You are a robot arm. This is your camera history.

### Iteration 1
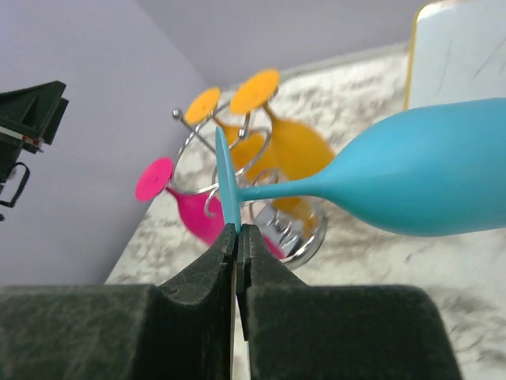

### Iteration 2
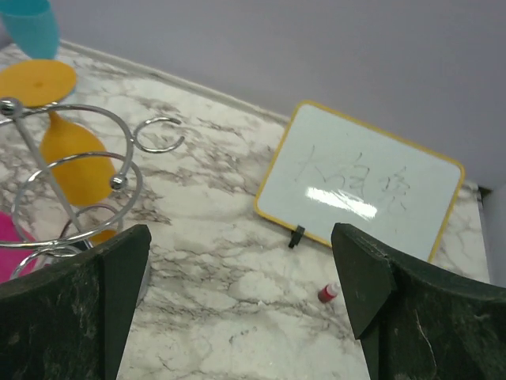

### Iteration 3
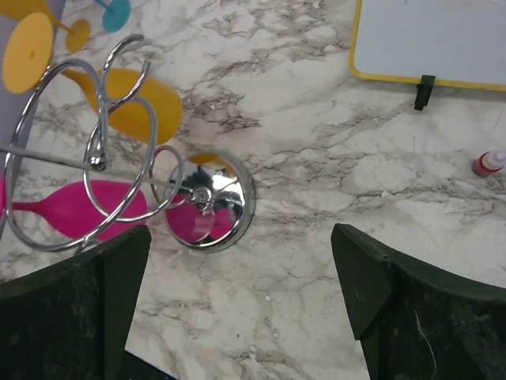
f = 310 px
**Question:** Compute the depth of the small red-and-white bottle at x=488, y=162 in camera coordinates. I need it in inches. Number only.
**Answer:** 11.2

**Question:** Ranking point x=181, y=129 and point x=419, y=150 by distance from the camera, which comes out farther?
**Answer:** point x=181, y=129

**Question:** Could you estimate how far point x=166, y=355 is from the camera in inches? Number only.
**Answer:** 17.7

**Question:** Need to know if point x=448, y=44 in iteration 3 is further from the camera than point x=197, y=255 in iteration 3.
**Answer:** No

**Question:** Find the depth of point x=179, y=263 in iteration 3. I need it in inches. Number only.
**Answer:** 18.2

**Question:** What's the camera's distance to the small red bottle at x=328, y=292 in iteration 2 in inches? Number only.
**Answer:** 17.6

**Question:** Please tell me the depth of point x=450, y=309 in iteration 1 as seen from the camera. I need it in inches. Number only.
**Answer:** 14.6

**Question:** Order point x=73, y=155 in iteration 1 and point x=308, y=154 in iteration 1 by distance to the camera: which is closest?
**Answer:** point x=308, y=154 in iteration 1

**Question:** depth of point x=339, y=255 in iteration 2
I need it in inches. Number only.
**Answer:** 5.4

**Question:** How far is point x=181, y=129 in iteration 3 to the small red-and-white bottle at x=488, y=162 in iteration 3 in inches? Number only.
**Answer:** 15.8

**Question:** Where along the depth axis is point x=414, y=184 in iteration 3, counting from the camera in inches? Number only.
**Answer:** 13.7

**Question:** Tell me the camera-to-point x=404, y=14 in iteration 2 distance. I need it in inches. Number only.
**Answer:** 20.0

